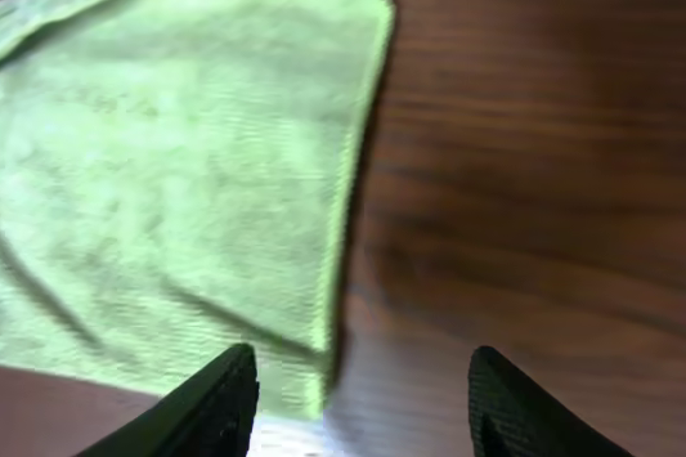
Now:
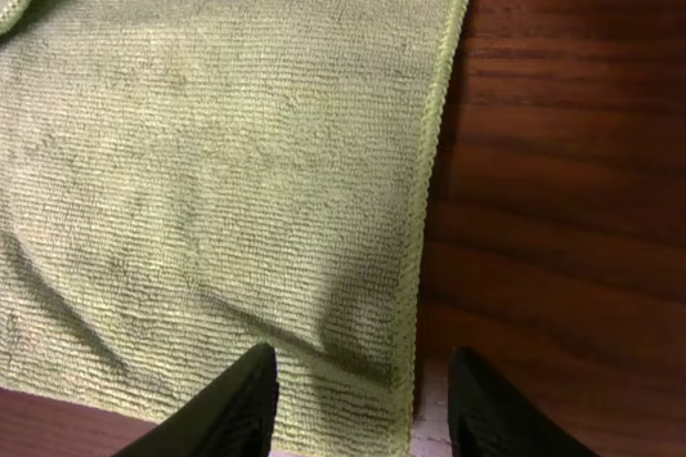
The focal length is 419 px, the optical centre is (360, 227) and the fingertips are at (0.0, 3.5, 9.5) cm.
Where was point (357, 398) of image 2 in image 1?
[286, 362]
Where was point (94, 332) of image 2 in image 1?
[71, 314]
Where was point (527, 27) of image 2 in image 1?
[430, 86]
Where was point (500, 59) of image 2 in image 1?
[408, 109]
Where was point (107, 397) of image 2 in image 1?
[82, 366]
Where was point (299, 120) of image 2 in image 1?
[248, 148]
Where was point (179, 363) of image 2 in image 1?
[145, 339]
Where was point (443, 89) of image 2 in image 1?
[360, 131]
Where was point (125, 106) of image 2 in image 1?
[105, 128]
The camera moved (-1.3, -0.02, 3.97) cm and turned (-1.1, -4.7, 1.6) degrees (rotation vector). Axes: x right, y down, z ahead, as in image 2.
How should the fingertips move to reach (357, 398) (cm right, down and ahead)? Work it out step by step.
Match in image 1: (286, 362)
Lens distortion: small
Without the rotation = (286, 362) rotated by (1.1, 4.7, -1.6) degrees = (325, 353)
Parallax in y = 353 - 398 = -45 px
Pixels from centre = 353 - 227 = 126 px
Depth = (focal length * move down - pixels from centre * move ahead) / parallax = (419 * (-0.02) - 126 * 3.97) / (-45) = (-8.38 - 500.22) / (-45) = -508.6 / (-45) = 11.3 cm
Right of the camera = (x - centre x) * depth / focal length = (357 - 360) * 11.3 / 419 = -0.1 cm
Down from the camera = (y - centre y) * depth / focal length = (398 - 227) * 11.3 / 419 = 4.6 cm
From the fingertips = (right, down, depth) - fingertips = (-0.1, 4.6, 11.3) - (0.0, 3.5, 9.5) = (-0.1, 1.1, 1.8) cm
If I closed now, would that point be between the fingertips? no
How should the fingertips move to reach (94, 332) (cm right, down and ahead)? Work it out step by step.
Match in image 1: (71, 314)
Lens distortion: small
Without the rotation = (71, 314) rotated by (1.1, 4.7, -1.6) degrees = (122, 309)
Parallax in x = 122 - 94 = 28 px
Pixels from centre = 122 - 360 = -238 px
Depth = (focal length * move right - pixels from centre * move ahead) / parallax = (419 * (-1.3) - (-238) * 3.97) / 28 = (-544.7 - (-944.86)) / 28 = 400.16 / 28 = 14.3 cm
Right of the camera = (x - centre x) * depth / focal length = (94 - 360) * 14.3 / 419 = -9.1 cm
Down from the camera = (y - centre y) * depth / focal length = (332 - 227) * 14.3 / 419 = 3.6 cm
From the fingertips = (right, down, depth) - fingertips = (-9.1, 3.6, 14.3) - (0.0, 3.5, 9.5) = (-9.1, 0.1, 4.8) cm
If I closed now, would that point be between the fingertips? no
